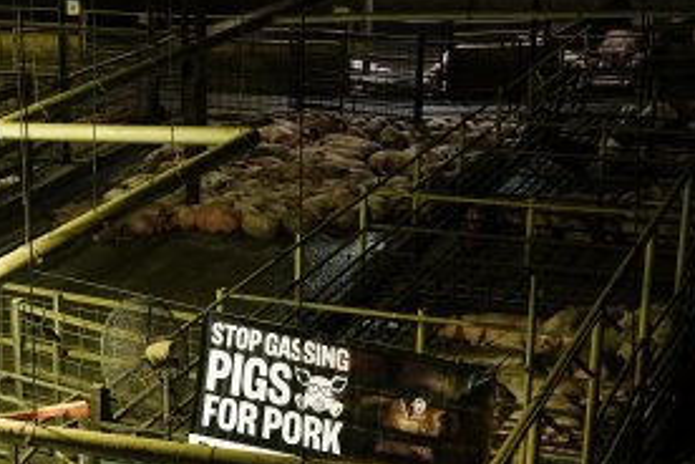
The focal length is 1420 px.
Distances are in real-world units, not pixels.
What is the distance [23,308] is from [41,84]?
39.9 feet

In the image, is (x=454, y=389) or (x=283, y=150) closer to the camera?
(x=454, y=389)

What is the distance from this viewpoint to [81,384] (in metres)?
13.7

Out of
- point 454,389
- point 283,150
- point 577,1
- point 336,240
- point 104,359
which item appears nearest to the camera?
point 454,389

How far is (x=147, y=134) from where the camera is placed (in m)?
10.5

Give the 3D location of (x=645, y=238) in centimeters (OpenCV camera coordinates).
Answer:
(234, 6, 1166)

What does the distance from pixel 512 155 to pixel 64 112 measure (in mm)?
12284

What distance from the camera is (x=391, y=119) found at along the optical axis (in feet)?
88.6

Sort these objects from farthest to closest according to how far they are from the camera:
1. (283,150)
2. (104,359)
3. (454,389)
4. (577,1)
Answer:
(577,1) → (283,150) → (104,359) → (454,389)

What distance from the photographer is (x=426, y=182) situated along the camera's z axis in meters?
18.1

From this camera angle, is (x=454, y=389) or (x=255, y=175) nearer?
(x=454, y=389)

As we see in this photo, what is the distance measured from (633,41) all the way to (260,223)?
8095 mm

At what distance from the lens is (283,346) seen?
28.5ft

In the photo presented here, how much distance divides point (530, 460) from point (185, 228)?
43.3 feet

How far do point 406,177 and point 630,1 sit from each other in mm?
7788

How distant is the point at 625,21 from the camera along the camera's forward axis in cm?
2410

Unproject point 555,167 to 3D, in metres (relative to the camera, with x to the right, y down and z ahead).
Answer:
(2.84, -0.87, 20.27)

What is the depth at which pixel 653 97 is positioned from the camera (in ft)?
67.0

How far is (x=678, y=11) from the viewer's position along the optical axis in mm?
16415

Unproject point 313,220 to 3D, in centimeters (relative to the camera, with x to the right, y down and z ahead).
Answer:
(-51, -17, 2136)

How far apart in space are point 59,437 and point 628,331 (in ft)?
30.2

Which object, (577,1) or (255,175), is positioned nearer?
(255,175)

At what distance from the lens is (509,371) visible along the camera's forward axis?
14425 millimetres
